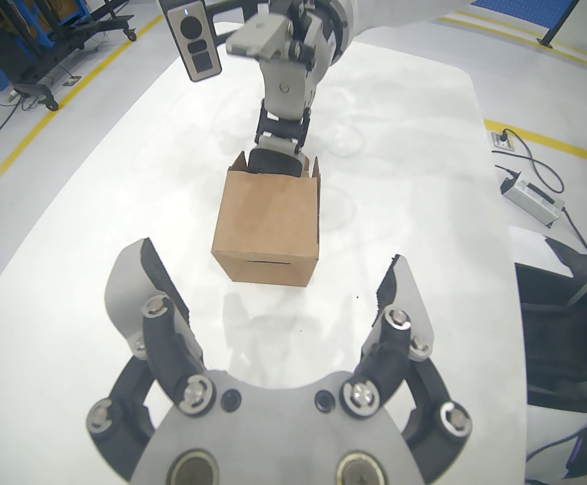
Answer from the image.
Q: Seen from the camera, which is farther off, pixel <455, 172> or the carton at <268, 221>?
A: Pixel <455, 172>.
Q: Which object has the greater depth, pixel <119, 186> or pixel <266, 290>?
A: Pixel <119, 186>.
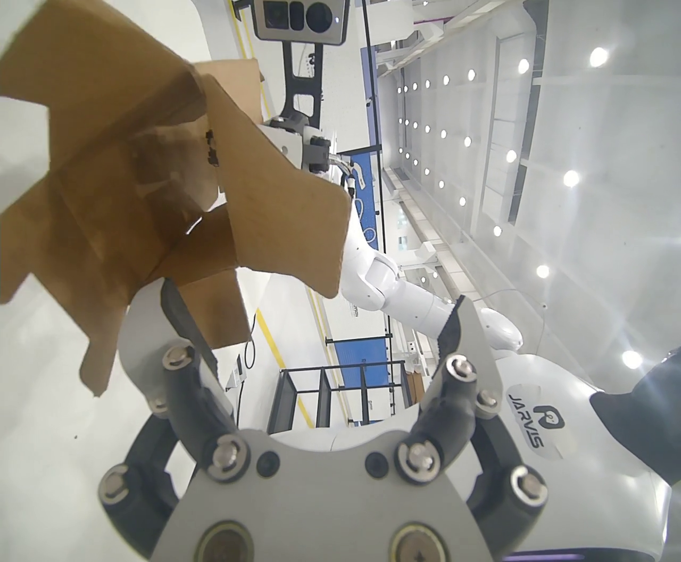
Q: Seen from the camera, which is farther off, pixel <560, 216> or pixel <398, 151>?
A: Pixel <398, 151>.
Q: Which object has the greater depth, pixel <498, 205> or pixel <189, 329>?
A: Pixel <498, 205>.
